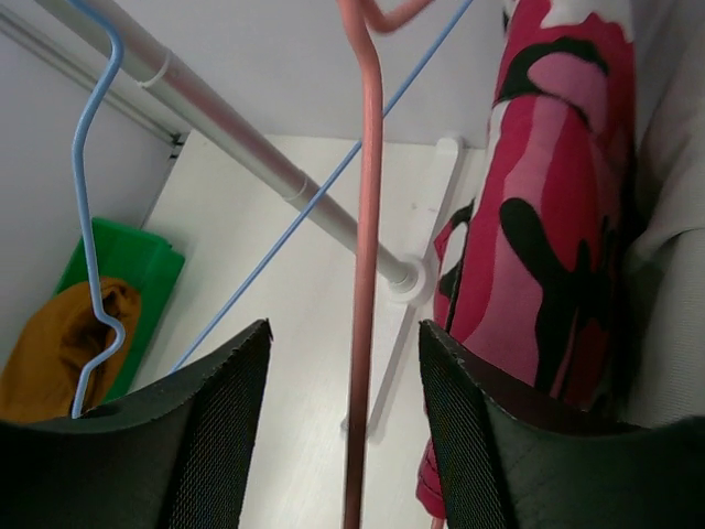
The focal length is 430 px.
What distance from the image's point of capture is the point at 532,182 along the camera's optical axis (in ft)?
0.571

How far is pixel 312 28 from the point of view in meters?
0.426

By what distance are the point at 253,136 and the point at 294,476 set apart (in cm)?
40.8

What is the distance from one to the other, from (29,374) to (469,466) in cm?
76.3

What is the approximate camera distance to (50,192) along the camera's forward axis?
0.758 m

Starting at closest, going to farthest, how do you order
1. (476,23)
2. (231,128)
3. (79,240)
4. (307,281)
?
(231,128), (476,23), (307,281), (79,240)

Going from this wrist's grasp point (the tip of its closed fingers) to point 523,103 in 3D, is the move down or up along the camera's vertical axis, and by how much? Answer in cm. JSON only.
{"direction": "up", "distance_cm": 9.2}

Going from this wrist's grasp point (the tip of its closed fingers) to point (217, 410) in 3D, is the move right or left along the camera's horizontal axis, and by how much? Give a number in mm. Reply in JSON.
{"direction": "left", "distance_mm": 25}

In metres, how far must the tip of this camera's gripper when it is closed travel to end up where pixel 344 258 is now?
0.420

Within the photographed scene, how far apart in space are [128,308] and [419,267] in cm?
40.6

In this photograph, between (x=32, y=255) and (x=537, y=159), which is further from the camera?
(x=32, y=255)

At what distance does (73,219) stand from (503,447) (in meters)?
0.918

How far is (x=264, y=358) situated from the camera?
0.462 feet

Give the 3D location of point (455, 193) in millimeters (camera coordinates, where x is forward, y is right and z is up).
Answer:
(518, 124, 90)

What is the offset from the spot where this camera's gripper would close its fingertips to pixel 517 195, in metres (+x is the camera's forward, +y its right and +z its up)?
(0.025, 0.070, 0.050)

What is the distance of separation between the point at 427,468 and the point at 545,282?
9.8 centimetres

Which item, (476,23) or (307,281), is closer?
(476,23)

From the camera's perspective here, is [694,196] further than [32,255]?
No

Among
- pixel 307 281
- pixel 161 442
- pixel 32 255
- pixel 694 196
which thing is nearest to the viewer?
pixel 161 442

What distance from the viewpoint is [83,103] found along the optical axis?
0.766m

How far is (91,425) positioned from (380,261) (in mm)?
363

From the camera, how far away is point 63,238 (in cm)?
79.2

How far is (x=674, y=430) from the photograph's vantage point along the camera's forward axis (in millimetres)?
39

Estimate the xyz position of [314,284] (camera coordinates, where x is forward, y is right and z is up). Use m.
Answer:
(0.577, -0.050, -0.022)

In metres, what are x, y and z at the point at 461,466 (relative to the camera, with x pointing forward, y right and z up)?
(0.097, 0.025, -0.045)

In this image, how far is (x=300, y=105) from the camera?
1.932 feet

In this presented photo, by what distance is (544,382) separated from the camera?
0.526ft
